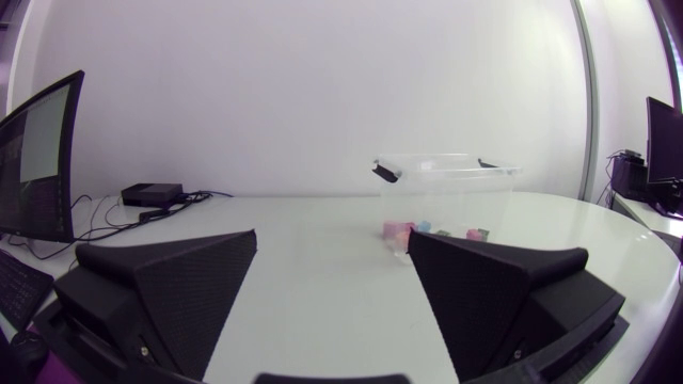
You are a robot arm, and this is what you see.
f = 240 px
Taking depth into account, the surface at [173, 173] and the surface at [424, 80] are 96.9 centimetres apart.
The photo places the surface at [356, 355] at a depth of 21.8 centimetres.
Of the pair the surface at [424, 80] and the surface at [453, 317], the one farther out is the surface at [424, 80].
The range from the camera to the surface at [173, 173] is 78.5 centimetres.
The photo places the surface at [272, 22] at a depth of 67.2 centimetres.
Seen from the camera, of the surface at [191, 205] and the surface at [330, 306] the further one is the surface at [191, 205].
